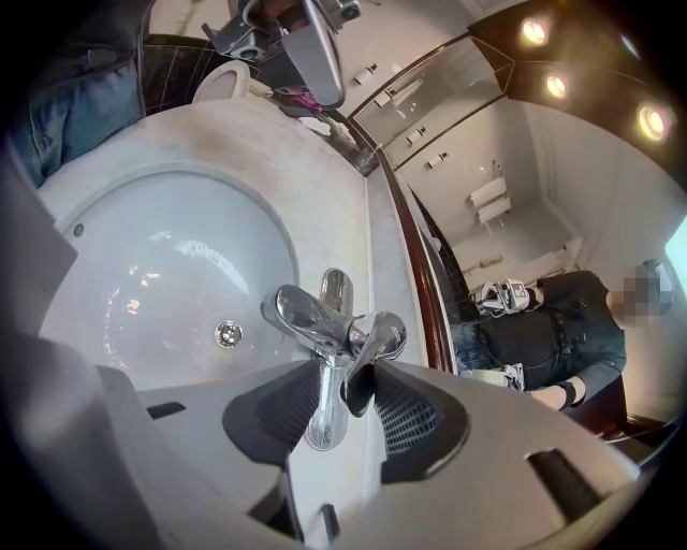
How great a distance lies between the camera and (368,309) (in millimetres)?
315

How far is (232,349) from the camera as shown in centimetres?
25.1

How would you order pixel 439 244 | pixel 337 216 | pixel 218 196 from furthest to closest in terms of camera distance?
pixel 439 244 > pixel 337 216 > pixel 218 196

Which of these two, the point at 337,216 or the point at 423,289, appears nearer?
the point at 423,289

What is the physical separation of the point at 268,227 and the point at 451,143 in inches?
57.32

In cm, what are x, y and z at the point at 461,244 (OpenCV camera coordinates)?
(134.1, -39.5, 162.5)

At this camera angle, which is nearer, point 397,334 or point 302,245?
point 397,334

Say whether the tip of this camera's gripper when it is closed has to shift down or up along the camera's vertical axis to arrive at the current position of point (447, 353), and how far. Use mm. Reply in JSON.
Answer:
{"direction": "down", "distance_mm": 49}

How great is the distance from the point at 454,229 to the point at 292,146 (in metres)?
1.743

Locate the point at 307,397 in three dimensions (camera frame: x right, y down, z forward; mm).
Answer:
(-24, 77, 89)

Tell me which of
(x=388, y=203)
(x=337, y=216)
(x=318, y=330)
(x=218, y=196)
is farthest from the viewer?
(x=388, y=203)

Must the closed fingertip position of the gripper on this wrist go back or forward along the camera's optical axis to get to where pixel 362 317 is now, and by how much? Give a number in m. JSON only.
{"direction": "forward", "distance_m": 0.076}

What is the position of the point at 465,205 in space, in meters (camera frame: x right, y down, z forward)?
(1.143, -0.692, 1.260)

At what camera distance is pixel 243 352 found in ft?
0.840

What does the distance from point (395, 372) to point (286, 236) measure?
0.829 feet

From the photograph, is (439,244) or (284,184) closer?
(284,184)

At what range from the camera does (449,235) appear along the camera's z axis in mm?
1602

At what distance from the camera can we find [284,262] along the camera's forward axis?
0.259m

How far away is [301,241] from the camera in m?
0.274

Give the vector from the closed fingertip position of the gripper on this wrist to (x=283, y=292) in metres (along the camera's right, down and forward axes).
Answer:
(-0.035, -0.043, 0.001)

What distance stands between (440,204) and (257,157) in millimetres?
1580

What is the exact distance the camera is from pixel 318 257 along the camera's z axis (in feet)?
0.937

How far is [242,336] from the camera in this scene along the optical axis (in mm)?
267

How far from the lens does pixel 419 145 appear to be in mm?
964

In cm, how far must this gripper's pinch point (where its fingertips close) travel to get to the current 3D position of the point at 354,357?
6.2

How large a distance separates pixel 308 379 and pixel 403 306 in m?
0.218
